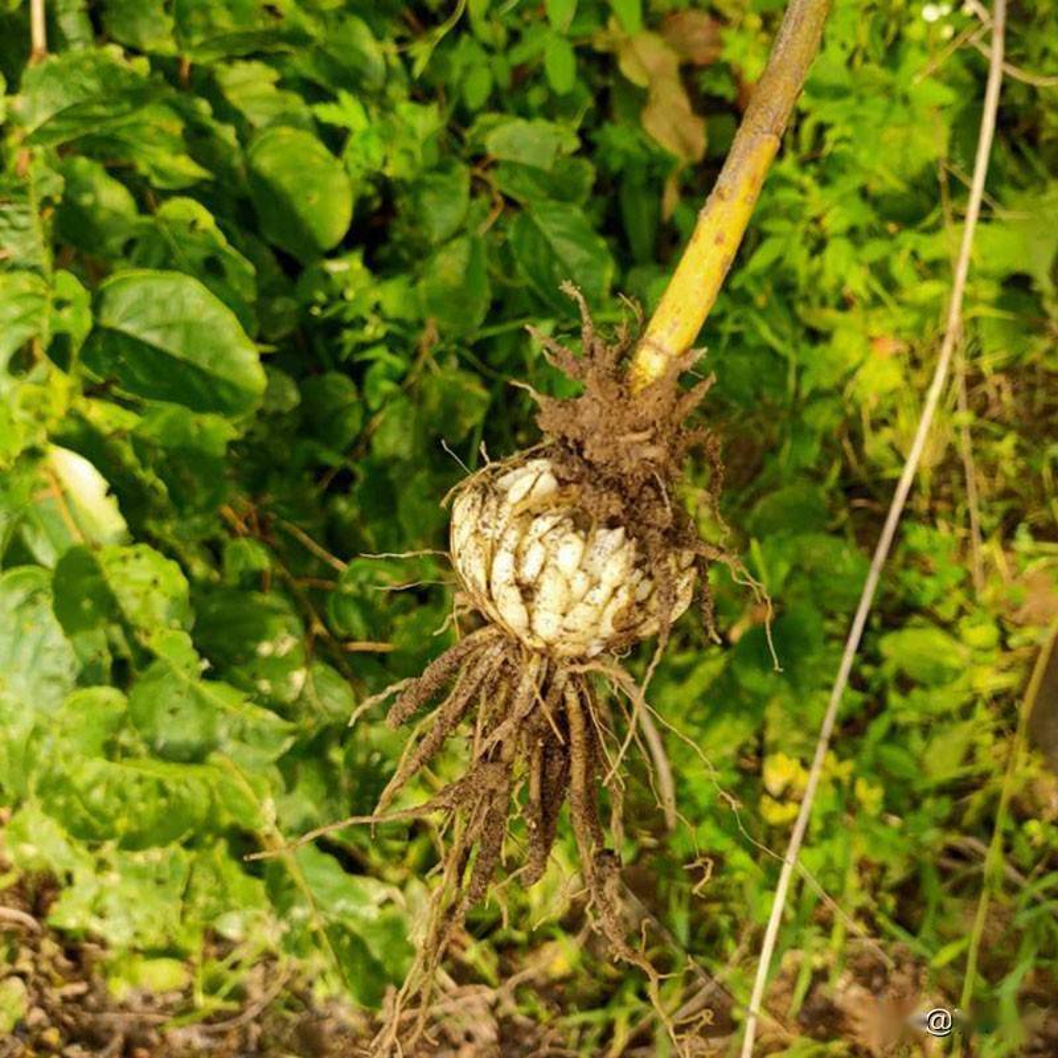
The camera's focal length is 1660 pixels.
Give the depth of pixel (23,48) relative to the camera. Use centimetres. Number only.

66.9

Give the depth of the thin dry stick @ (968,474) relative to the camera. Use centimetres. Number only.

84.7

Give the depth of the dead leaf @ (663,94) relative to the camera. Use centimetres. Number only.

79.4

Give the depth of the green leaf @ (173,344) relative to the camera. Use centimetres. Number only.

63.3

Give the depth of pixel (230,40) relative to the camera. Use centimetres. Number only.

67.2

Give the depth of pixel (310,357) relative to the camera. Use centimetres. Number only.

79.3

